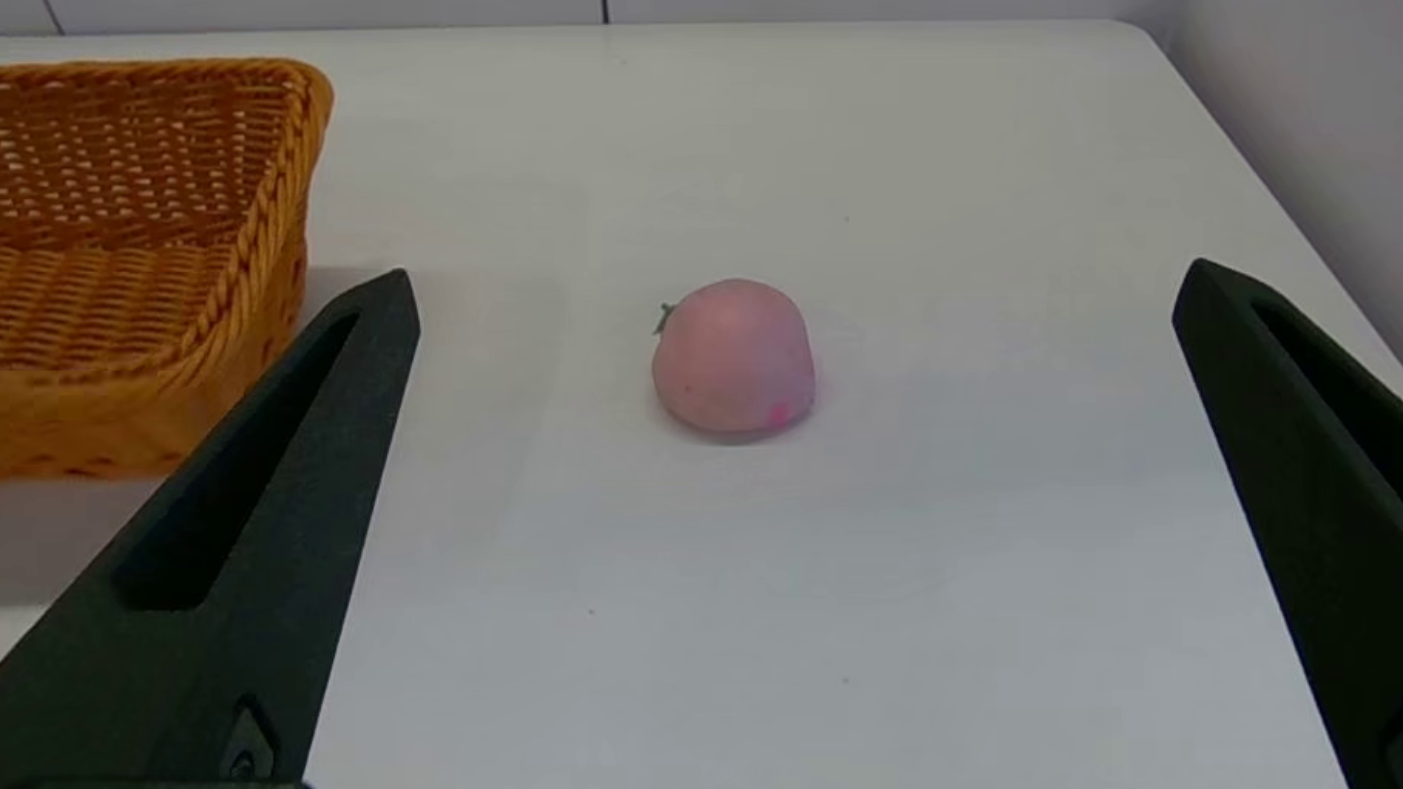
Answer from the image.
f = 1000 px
Set the gripper width for the peach near [732, 355]: how wide is it in inches? Just the number.
2
What's the depth to the peach near [732, 355] in inches? Just the number.
13
Can you tell how far the basket near [8, 243] is from the camera in inches? Just the number.
18
